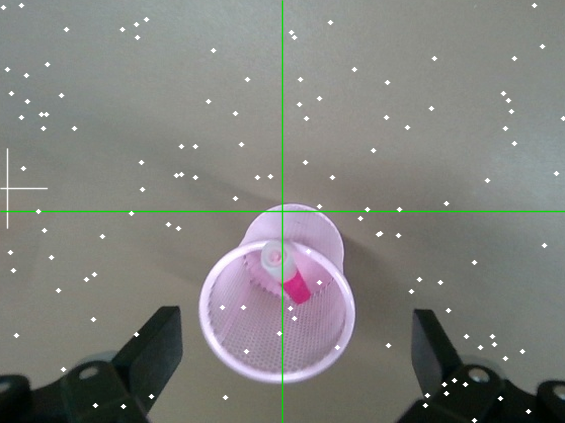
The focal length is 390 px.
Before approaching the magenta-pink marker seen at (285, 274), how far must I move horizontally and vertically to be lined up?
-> left: 1.0 centimetres, up: 0.7 centimetres
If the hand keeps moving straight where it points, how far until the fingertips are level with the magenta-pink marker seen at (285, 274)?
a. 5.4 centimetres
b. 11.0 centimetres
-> a
